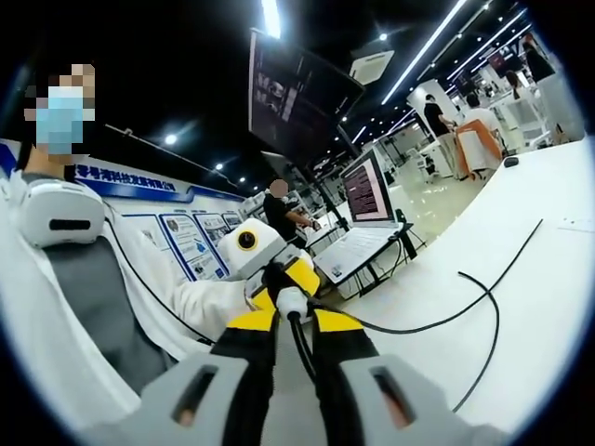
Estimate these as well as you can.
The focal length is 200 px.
From the camera's viewpoint, the farther of the spot at column 315, row 242 and the spot at column 326, row 161 is the spot at column 326, row 161.
Straight-line distance, the spot at column 326, row 161 to the spot at column 416, row 190: 222.6 cm.
The spot at column 288, row 136 sits 71.0 cm from the camera.
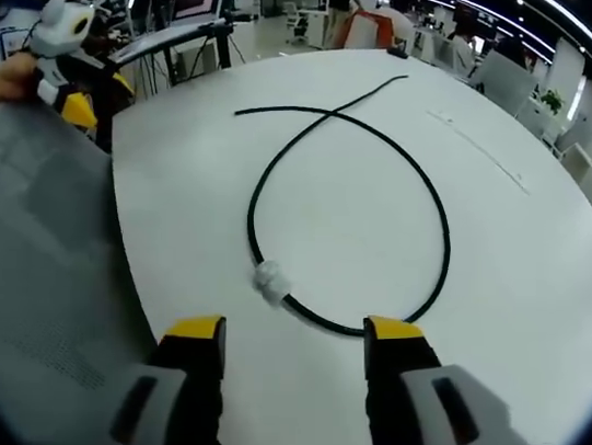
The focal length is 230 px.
From the camera's viewpoint, the farther of the spot at column 313, row 53 and the spot at column 254, row 125 is the spot at column 313, row 53.
Straight-line distance, the spot at column 254, row 125 to the spot at column 335, row 304: 27.2 cm.
The spot at column 332, row 104 sits 36.8 cm from the camera.
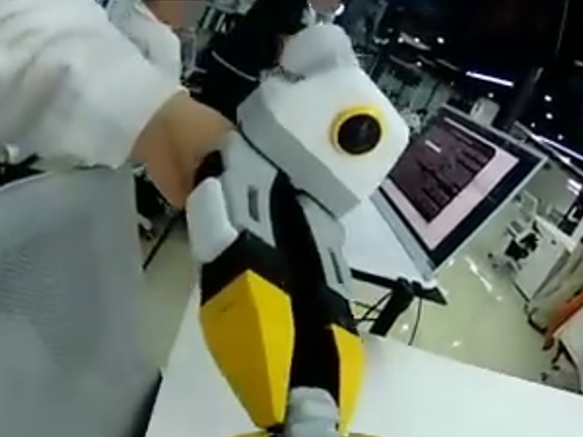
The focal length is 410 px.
From the camera's viewpoint, the farther of the spot at column 438, row 24 and the spot at column 395, row 134 is the spot at column 438, row 24.
Straight-line distance, the spot at column 234, row 430 to the spot at column 335, row 371: 30.5 cm.
The spot at column 265, row 181 sits 18.9 cm from the camera.
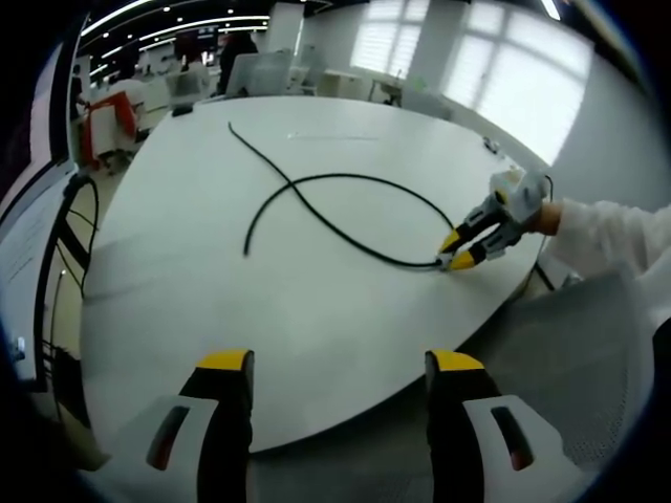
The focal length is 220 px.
From the camera's viewpoint, the farther of the spot at column 497, row 329 and the spot at column 283, row 106 is the spot at column 283, row 106.
Straight-line distance, the spot at column 283, row 106 to the spot at column 451, row 116: 233.2 cm.
The spot at column 451, row 116 sits 206.9 cm from the camera.
